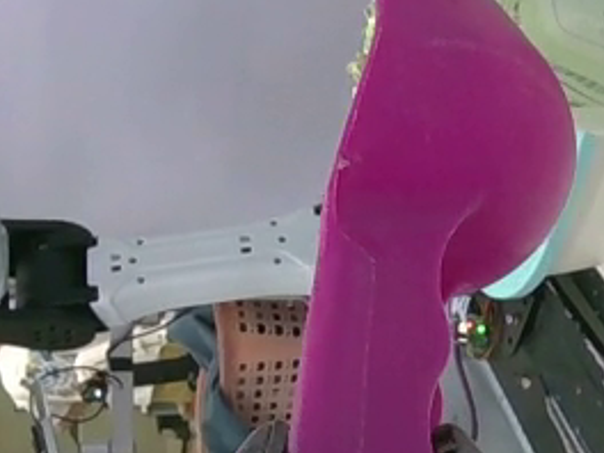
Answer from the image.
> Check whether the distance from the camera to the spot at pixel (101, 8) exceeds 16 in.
yes
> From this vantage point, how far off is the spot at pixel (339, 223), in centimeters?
14.8
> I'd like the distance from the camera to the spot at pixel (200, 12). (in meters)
0.932
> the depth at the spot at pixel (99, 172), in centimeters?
100.6
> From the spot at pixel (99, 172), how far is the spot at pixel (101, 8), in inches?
7.1
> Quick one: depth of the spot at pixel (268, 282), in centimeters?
71.1
